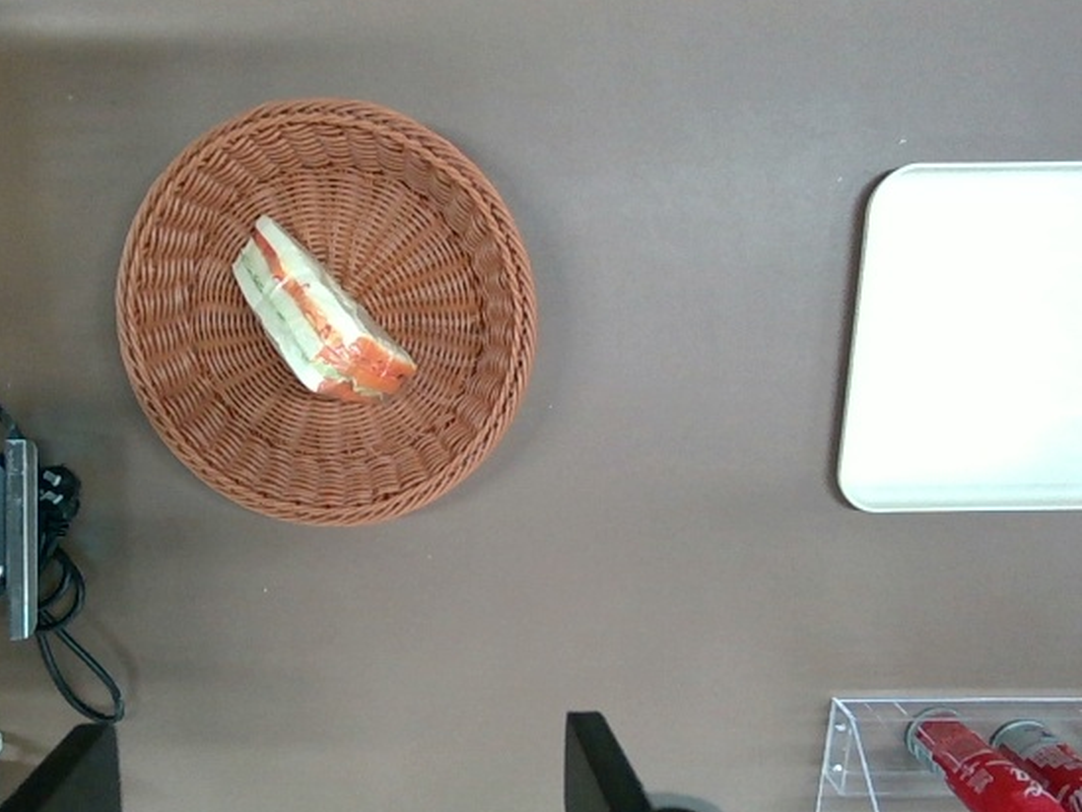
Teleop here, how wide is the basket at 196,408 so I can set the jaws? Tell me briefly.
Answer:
291 mm
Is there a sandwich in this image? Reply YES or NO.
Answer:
YES
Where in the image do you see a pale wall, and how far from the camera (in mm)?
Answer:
I can't find the pale wall in this picture.
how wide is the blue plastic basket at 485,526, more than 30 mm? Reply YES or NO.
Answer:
I can't spot any blue plastic basket.
